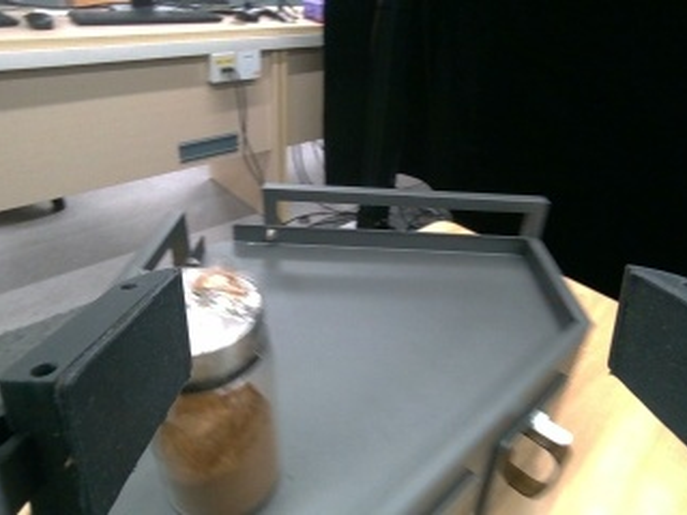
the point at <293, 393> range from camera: 28 centimeters
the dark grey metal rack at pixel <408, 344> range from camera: 32 centimeters
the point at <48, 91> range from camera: 123 centimeters
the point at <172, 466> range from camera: 20 centimeters
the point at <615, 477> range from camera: 40 centimeters
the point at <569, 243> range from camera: 116 centimeters
